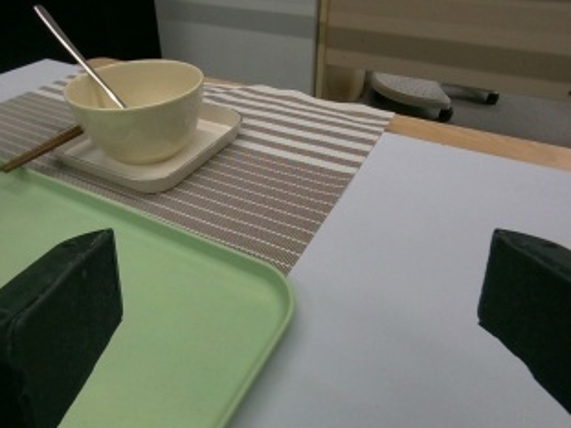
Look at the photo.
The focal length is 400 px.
Question: will need to grip the bowl, how wide is it
A) 0.068 m
B) 0.101 m
C) 0.150 m
Answer: B

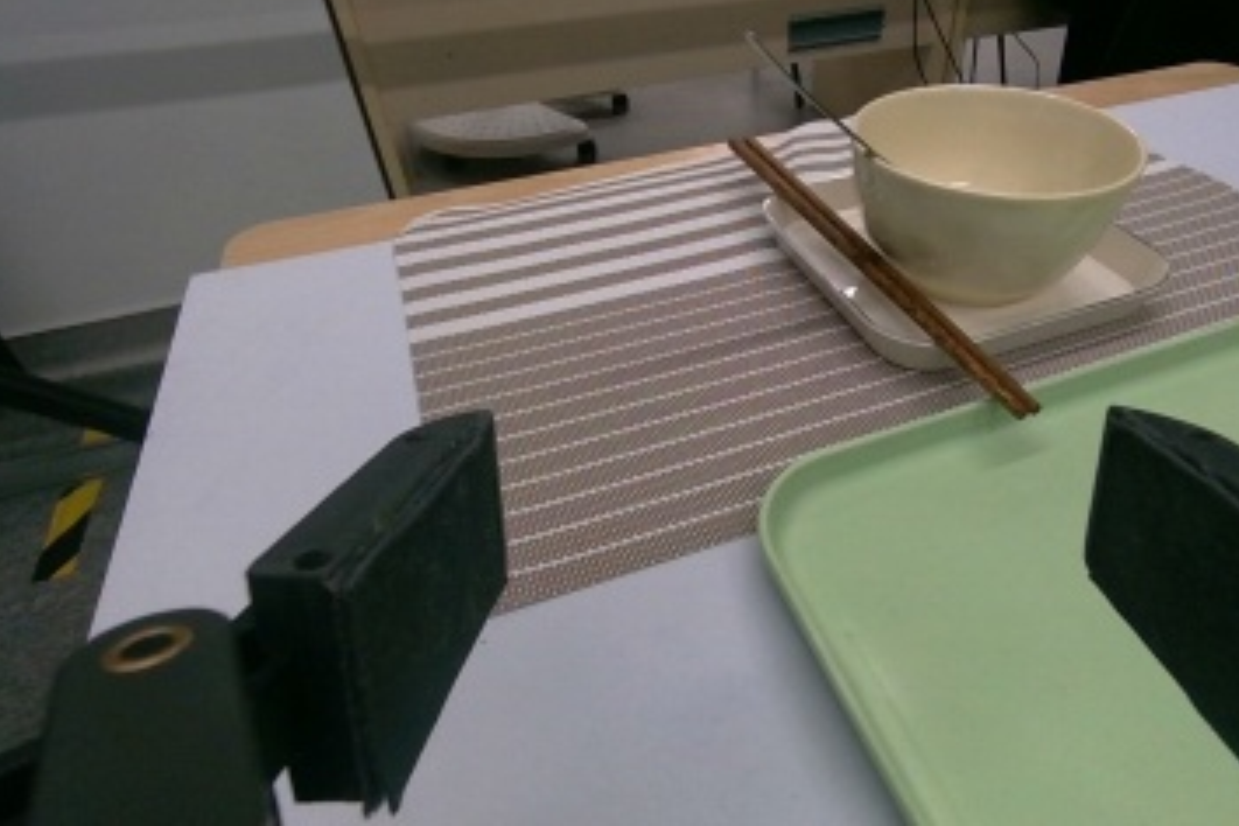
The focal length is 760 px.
Question: will need to grip the cream bowl, how wide is it
A) 0.159 m
B) 0.253 m
C) 0.100 m
D) 0.403 m
Answer: C

